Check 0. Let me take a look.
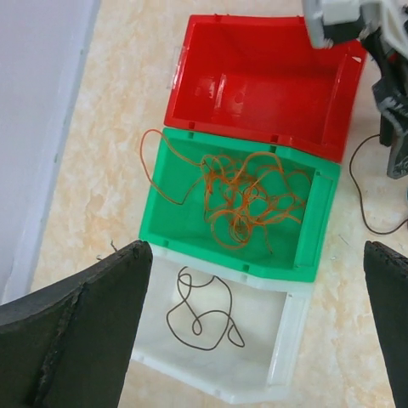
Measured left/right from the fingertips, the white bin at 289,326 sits 3 cm right.
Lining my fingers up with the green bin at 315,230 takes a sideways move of 6 cm right.
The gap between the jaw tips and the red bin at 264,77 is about 33 cm.
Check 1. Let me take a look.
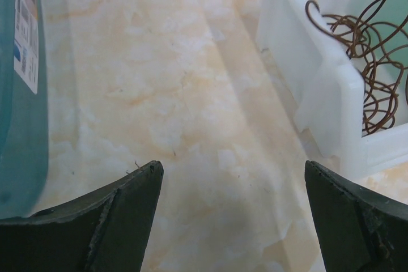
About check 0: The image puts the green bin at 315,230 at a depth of 36 cm.
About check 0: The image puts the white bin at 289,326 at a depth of 36 cm.
